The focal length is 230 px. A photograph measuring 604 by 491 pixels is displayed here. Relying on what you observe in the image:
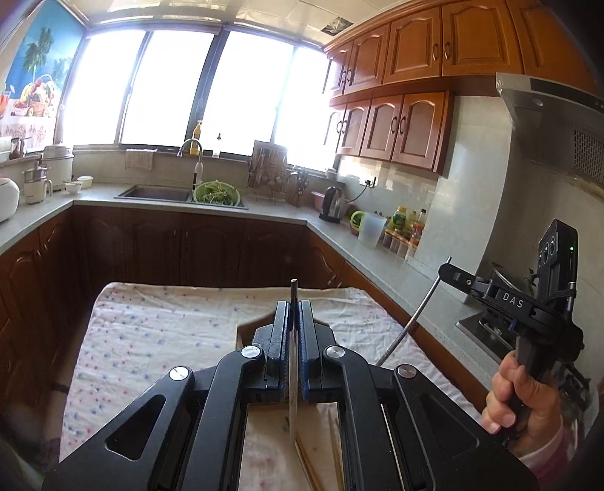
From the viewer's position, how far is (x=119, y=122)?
1.30 m

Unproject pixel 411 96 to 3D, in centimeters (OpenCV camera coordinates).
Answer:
(63.9, -80.3, 91.8)

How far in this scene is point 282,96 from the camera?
5.501 feet

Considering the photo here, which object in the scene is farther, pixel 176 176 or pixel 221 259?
pixel 176 176

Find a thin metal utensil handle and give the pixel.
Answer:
(293,363)

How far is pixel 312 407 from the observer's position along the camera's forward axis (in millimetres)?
334

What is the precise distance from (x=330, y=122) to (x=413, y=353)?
1.77m

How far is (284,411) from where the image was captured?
317 millimetres

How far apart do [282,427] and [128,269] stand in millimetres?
1260

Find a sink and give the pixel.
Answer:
[155, 195]

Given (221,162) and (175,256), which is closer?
(175,256)

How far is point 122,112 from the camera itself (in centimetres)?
127.7

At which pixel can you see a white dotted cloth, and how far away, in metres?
(159, 325), 0.422 metres

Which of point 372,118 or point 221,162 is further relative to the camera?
point 221,162

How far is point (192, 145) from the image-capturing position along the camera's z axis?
1.46 meters

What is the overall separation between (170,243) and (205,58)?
60.59 inches

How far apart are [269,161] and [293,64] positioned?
41.03 inches

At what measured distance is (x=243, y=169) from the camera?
5.442 ft

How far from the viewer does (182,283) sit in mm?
1277

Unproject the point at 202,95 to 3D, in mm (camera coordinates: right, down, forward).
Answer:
(-705, -1216, 1472)

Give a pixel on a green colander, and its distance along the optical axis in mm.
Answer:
(216,193), 1407 mm
